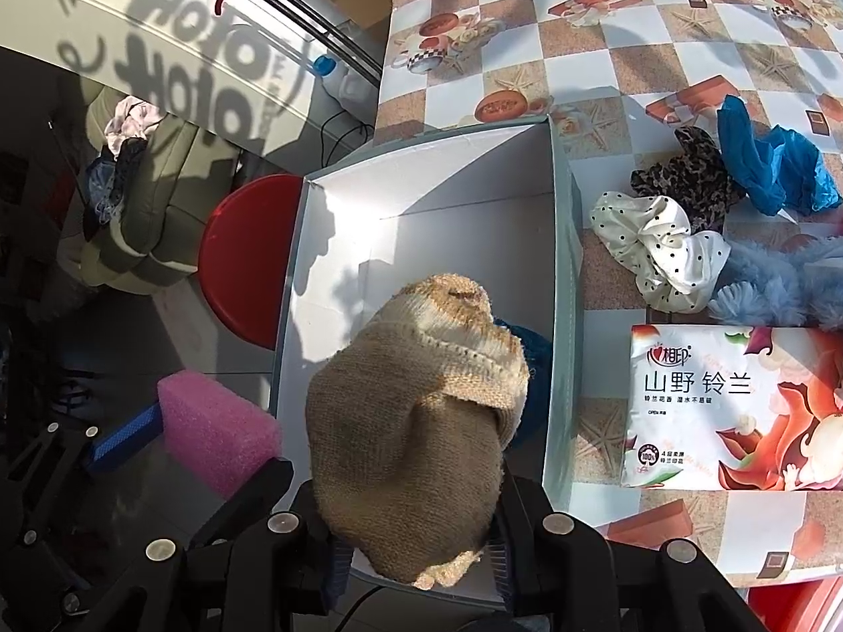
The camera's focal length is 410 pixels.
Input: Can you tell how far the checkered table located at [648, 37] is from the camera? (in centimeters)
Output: The depth is 27 centimeters.
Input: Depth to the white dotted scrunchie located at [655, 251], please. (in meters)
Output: Roughly 0.20 meters from the viewpoint.
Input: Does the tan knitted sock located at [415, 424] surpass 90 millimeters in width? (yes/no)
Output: no
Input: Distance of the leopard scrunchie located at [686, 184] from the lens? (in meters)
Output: It's about 0.23 meters away.
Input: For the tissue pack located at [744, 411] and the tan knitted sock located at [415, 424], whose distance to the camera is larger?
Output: Farther: the tissue pack
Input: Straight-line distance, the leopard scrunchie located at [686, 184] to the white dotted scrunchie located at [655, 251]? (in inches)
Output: Somewhere around 4 inches.
